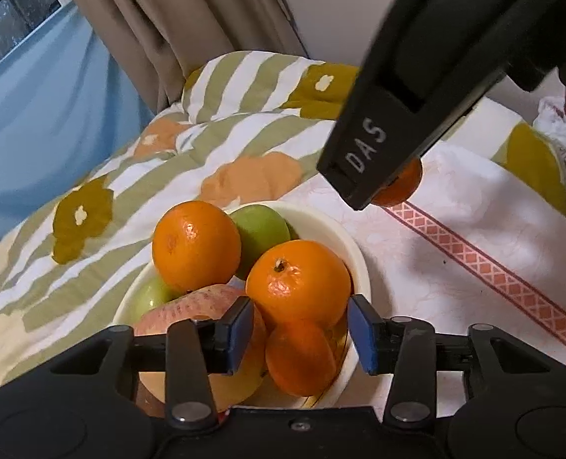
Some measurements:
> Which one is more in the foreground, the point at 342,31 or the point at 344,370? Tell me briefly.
The point at 344,370, it seems.
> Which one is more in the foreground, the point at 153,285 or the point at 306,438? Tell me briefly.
The point at 306,438, it seems.
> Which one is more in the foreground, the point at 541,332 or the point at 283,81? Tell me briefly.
The point at 541,332, it seems.
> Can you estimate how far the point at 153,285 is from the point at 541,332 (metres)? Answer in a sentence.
I'd say 0.239 m.
